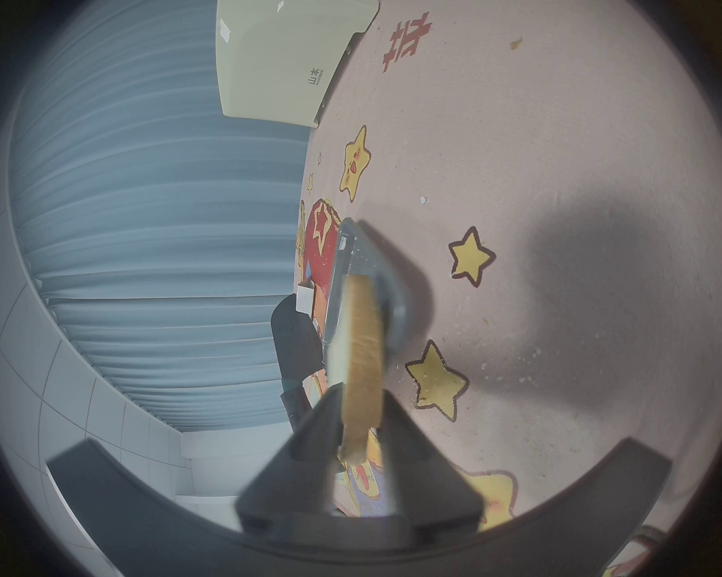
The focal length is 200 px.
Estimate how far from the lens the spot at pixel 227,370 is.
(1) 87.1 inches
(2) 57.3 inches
(2) 57.3 inches
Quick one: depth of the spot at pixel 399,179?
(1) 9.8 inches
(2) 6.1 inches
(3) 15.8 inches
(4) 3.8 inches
(4) 3.8 inches
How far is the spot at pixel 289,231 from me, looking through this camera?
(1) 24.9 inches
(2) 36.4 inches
(2) 36.4 inches
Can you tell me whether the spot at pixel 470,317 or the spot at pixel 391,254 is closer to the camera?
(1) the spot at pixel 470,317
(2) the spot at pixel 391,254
(1) the spot at pixel 470,317
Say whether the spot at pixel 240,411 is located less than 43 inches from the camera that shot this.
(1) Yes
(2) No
(2) No
